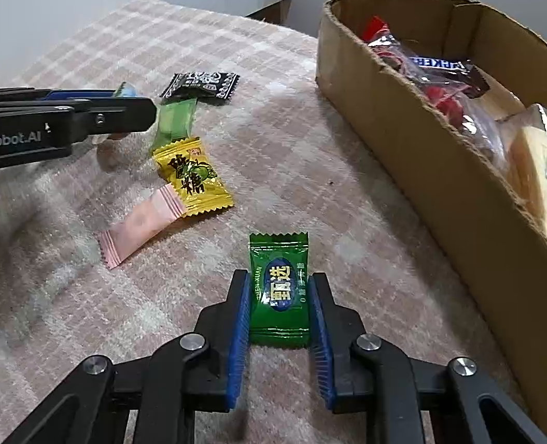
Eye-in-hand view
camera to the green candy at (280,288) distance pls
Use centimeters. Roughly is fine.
The camera is separated from the green candy at (280,288) by 12 cm.
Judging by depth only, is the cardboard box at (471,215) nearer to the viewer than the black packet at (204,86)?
Yep.
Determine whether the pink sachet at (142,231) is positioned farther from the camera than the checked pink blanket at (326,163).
Nope.
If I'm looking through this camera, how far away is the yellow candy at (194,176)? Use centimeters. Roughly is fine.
The yellow candy at (194,176) has a depth from the camera of 15 cm.
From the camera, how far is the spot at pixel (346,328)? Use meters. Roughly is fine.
Seen from the camera, the spot at pixel (346,328) lies at a depth of 0.09 m.
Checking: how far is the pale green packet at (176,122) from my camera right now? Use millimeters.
The distance between the lens and the pale green packet at (176,122) is 179 mm.
